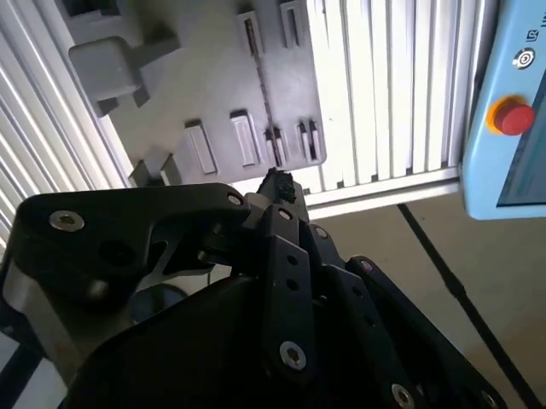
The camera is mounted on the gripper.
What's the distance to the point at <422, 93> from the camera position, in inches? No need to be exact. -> Approximately 13 inches
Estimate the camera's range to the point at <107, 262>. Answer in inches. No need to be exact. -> Approximately 3 inches
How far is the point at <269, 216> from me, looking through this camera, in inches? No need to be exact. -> Approximately 4 inches
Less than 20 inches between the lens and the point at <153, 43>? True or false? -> True
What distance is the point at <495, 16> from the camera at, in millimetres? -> Approximately 304 millimetres
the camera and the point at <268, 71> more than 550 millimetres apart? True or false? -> False
